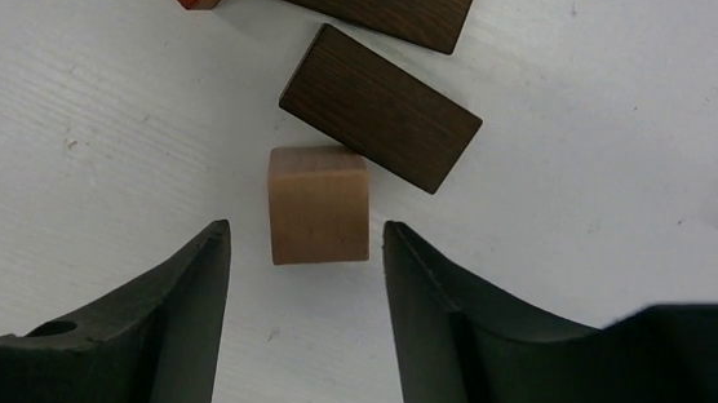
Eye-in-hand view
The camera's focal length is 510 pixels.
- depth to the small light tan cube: 14.6 cm.
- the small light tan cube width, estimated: 2.9 cm.
